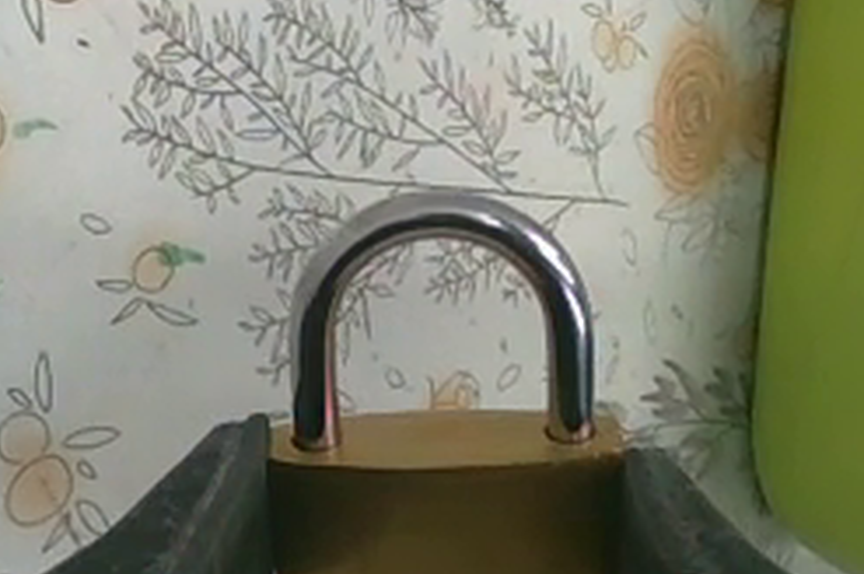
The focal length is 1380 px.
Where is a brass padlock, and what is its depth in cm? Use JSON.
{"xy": [442, 533], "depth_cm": 13.4}
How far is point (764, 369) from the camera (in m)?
0.404
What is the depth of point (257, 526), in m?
0.117
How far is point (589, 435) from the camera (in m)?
0.140
